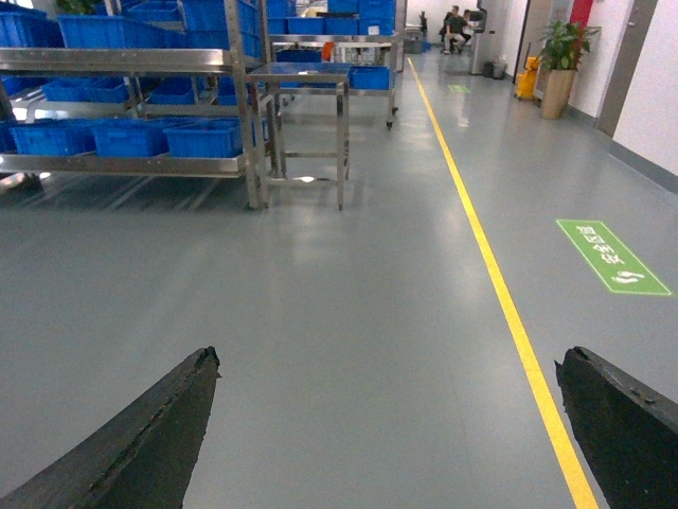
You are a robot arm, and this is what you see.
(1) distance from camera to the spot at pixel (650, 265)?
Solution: 2087 mm.
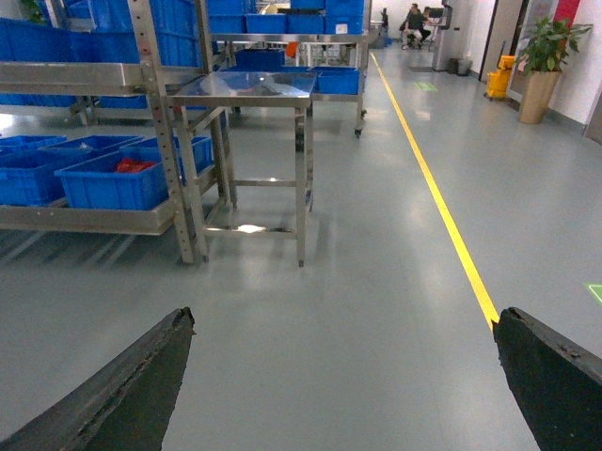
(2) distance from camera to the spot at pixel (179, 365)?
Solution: 90 mm.
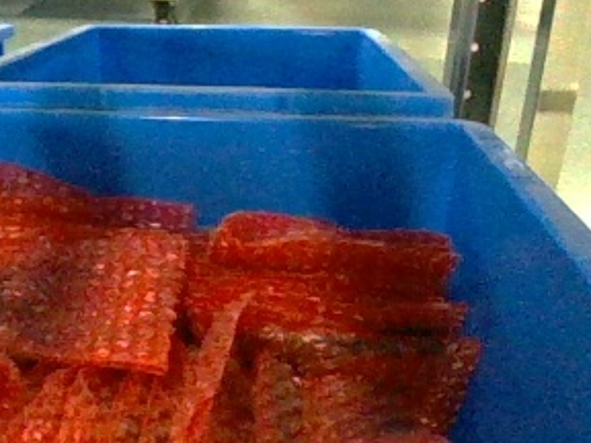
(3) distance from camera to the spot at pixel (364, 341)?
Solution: 430 mm.
